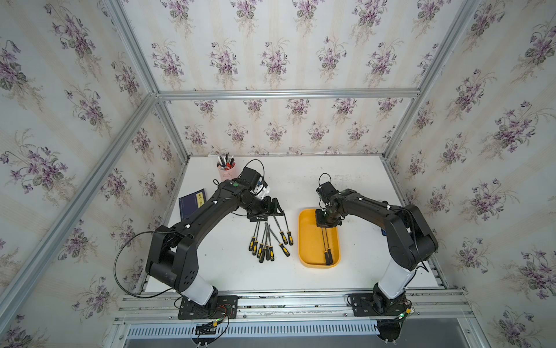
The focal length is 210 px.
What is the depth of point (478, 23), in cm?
71.6
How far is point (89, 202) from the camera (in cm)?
60.1
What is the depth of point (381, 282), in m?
0.644
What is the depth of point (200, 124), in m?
1.106
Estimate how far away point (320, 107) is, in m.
1.055
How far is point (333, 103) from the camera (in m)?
1.040
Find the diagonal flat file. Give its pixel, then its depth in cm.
(285, 250), 87.2 cm
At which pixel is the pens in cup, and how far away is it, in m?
(223, 163), 1.063 m
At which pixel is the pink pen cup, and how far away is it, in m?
(225, 175), 1.038 m
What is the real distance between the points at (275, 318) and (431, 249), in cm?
54.9
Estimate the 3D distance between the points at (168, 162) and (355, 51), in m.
1.021
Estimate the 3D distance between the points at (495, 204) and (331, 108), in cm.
71.5
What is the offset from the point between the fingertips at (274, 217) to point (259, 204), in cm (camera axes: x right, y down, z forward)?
-5.1, -6.0, -8.7
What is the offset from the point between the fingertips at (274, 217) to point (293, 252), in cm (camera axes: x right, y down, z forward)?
7.6, 15.4, 5.5
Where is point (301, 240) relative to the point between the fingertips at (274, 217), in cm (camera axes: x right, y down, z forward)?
11.3, 11.5, 8.4
